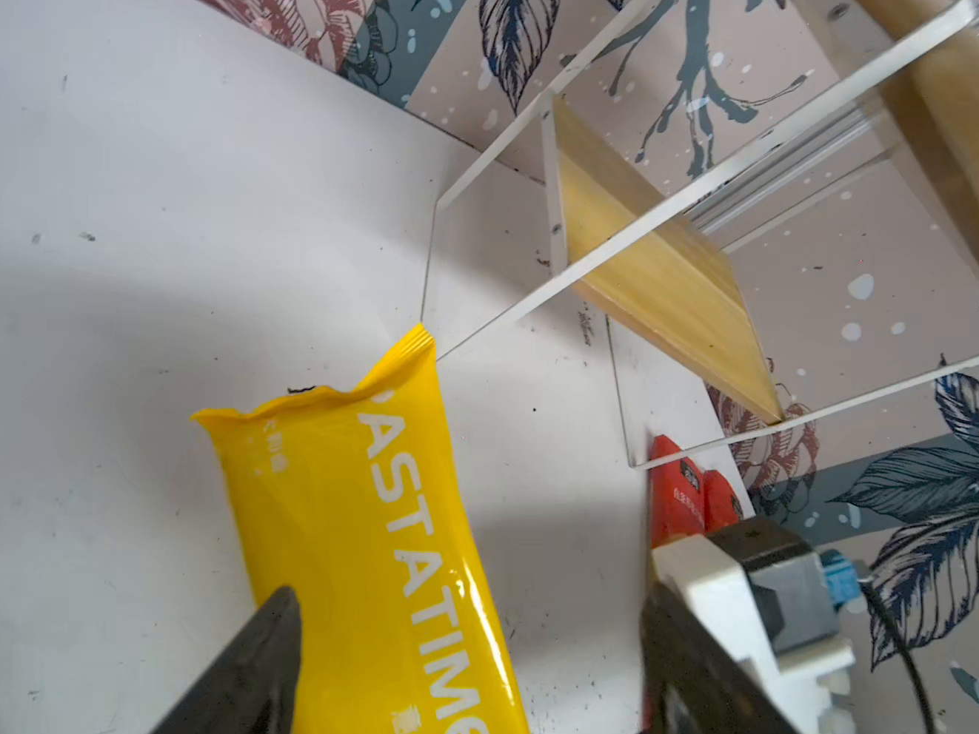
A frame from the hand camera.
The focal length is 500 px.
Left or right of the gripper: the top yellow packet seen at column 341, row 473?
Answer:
Looks like left.
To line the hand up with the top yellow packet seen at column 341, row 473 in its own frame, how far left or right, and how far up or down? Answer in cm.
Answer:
Move the gripper 4.3 cm to the left and 3.6 cm down.
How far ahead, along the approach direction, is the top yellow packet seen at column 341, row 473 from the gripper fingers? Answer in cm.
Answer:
Around 7.3 cm to go.
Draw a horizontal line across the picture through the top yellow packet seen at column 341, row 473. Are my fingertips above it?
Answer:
No.
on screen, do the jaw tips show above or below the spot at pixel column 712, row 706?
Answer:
The jaw tips appear above the spot at pixel column 712, row 706 in the shot.
